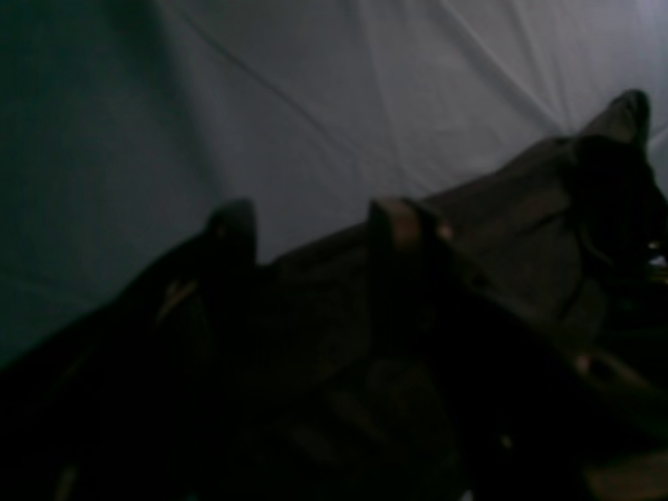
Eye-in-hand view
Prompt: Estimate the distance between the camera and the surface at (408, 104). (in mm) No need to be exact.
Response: 276 mm

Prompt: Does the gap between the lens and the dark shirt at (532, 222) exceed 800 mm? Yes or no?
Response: no

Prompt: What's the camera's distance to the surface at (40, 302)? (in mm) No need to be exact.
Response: 147 mm

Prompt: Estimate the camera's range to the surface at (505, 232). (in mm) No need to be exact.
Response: 335 mm

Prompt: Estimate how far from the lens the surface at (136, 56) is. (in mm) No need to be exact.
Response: 172 mm

